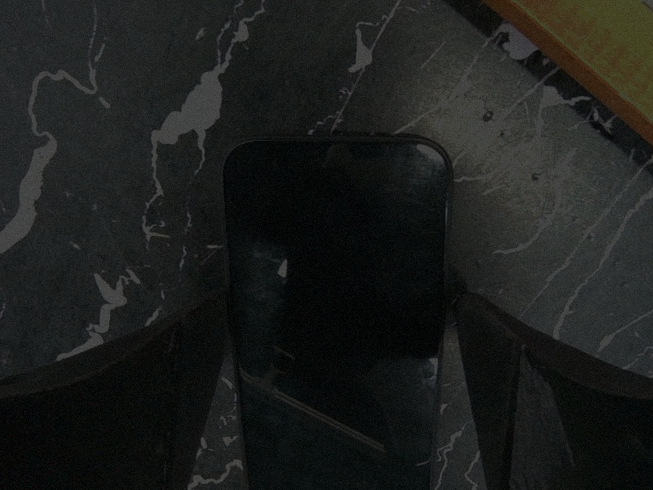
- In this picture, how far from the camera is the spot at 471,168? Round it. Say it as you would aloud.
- Thirteen centimetres
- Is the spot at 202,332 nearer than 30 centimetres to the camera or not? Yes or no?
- Yes
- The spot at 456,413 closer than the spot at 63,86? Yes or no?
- No
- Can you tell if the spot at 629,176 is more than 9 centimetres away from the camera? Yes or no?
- Yes
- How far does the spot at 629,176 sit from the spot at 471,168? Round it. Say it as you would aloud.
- Five centimetres
